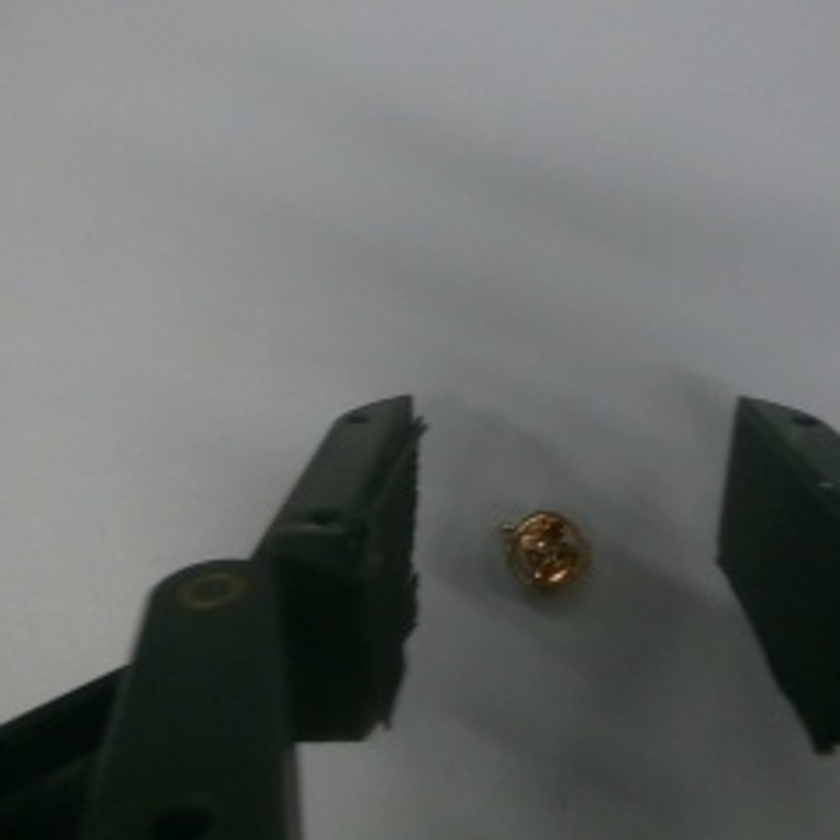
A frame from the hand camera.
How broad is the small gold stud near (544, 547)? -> Something like 1.2 centimetres.
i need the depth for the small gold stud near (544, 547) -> It's 11.7 centimetres away.
